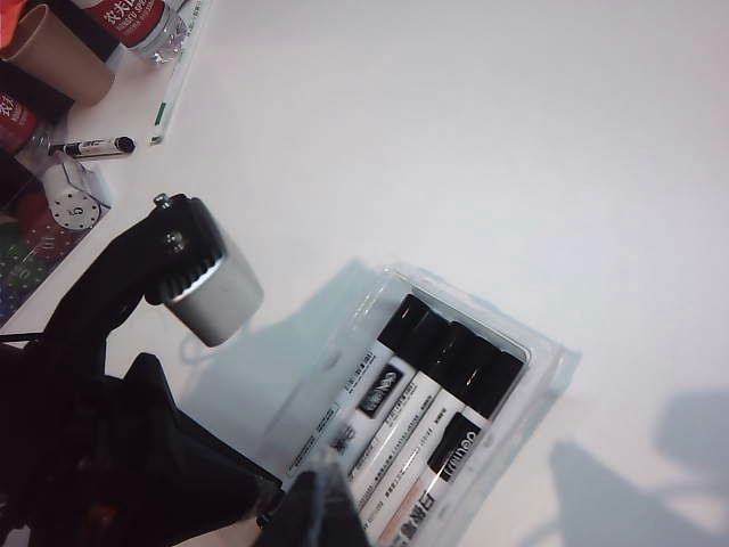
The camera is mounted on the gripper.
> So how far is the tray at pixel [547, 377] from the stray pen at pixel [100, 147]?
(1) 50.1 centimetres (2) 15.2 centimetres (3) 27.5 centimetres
(1) 50.1 centimetres
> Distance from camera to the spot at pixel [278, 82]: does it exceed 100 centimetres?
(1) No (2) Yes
(1) No
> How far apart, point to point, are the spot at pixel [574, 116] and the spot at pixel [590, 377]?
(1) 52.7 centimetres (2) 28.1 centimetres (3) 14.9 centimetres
(3) 14.9 centimetres
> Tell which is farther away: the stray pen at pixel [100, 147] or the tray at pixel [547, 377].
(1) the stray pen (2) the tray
(1) the stray pen
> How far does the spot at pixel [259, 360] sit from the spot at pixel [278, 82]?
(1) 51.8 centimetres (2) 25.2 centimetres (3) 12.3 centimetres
(2) 25.2 centimetres
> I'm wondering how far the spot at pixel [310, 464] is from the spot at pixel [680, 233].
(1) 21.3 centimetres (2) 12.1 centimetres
(1) 21.3 centimetres
